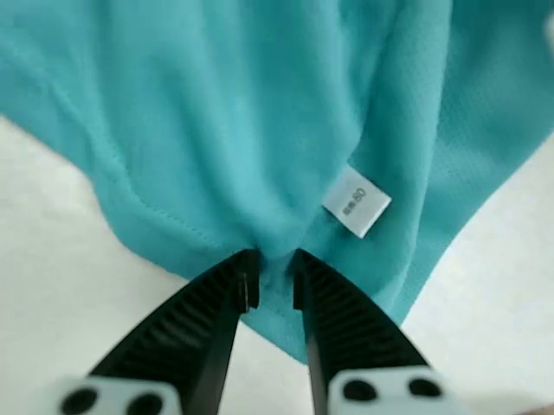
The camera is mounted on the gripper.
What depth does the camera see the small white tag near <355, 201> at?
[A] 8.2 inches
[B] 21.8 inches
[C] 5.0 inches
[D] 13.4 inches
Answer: C
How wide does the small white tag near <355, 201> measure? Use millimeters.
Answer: 18 millimeters
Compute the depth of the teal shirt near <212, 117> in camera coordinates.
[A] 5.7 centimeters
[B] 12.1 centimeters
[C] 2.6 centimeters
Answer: B
